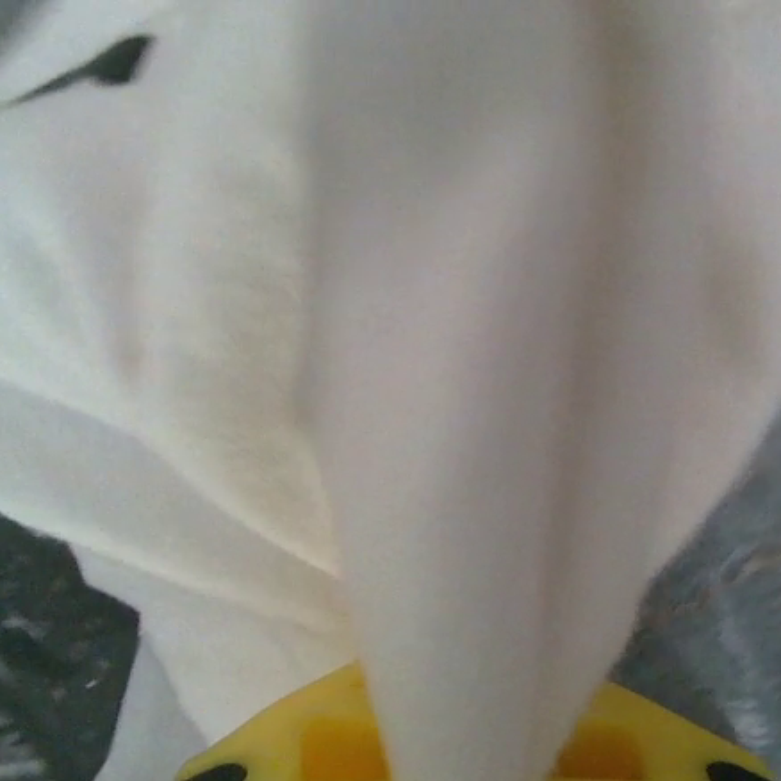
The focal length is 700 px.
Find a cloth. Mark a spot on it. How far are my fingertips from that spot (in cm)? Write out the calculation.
Where the fingertips would meet: at (473, 684), depth ~ 9.3 cm
Cloth: at (473, 268), depth ~ 10.3 cm
Forward = object depth - fingertip depth = 10.3 - 9.3 = 1.0 cm
Right of the fingertips ~ 0.0 cm
Down from the fingertips ~ -5.8 cm
Straight-line distance = sqrt(forward**2 + right**2 + down**2) = sqrt(1.0**2 + 0.0**2 + (-5.8)**2) = 5.9 cm
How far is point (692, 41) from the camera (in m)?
0.10
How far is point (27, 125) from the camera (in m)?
0.12
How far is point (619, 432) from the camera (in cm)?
11.1
